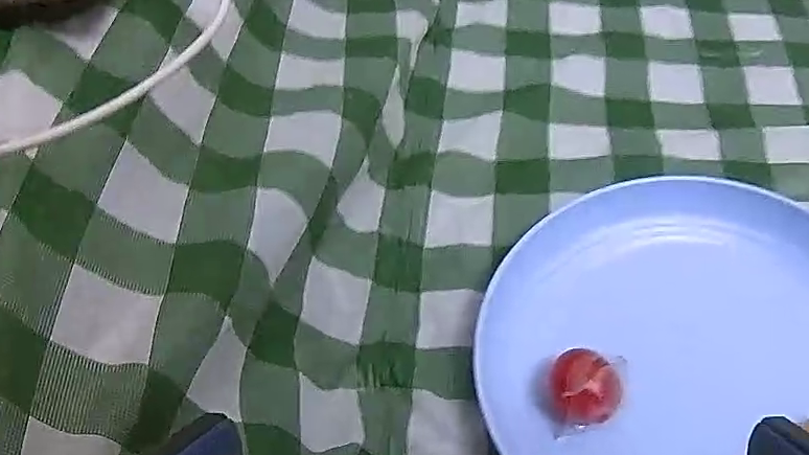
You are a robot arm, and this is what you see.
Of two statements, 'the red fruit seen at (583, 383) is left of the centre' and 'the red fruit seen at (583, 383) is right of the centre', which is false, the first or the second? The first.
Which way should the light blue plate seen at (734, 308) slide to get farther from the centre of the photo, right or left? Right.
